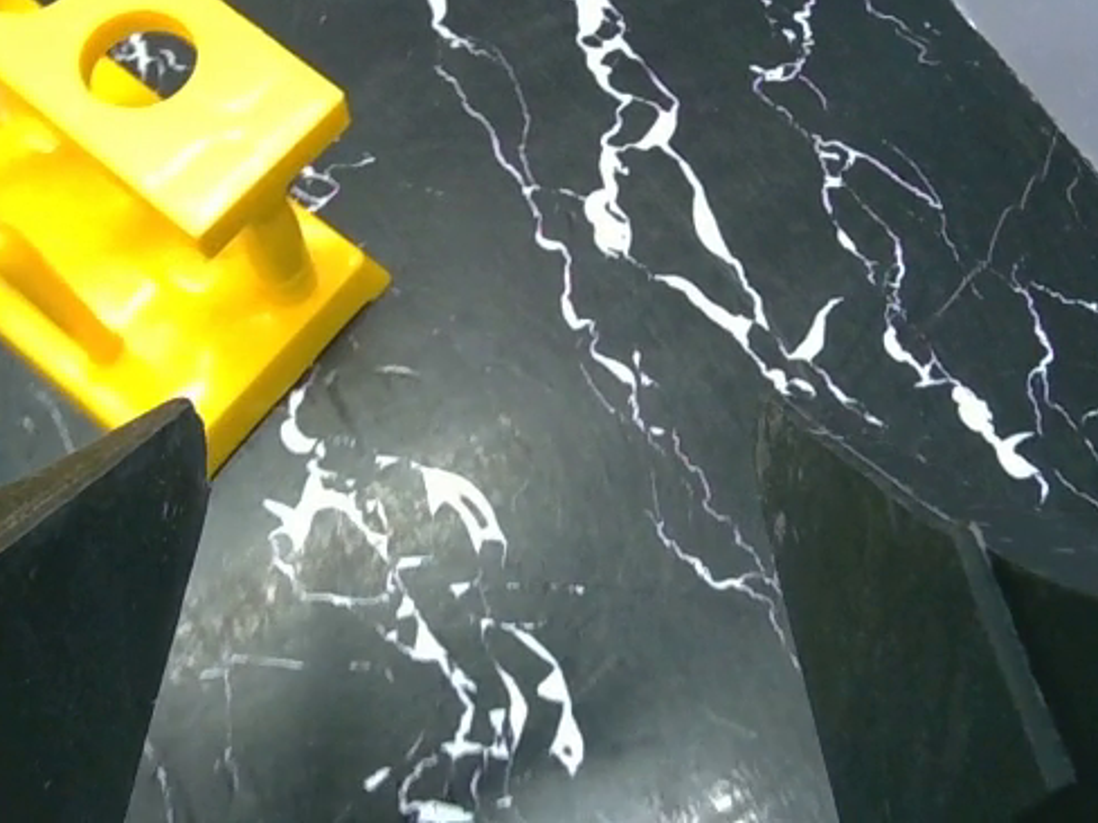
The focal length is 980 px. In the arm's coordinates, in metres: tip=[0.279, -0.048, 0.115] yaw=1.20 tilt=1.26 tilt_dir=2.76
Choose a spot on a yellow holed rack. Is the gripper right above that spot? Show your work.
Yellow holed rack: pixel (77, 194)
Where the gripper would land: (443, 520)
Offset right in the picture ≈ -0.097 m
Offset up in the picture ≈ 0.080 m
Picture right, in the arm's axes = (cos(yaw), sin(yaw)) = (cos(1.20), sin(1.20)) = (0.362, 0.932)
Picture up, in the arm's axes = (-sin(yaw), cos(yaw)) = (-0.932, 0.362)
Move = offset right × picture right + offset up × picture up = -0.097 × (0.362, 0.932) + 0.080 × (-0.932, 0.362) = (-0.110, -0.061) m
Goal = tip + move = (0.279, -0.048) + (-0.110, -0.061) = (0.169, -0.109) m
Distance to move = √((-0.110)² + (-0.061)²) = 0.126 m
Lined up (within 0.02 m)? 0.126 ≥ 0.02, so no
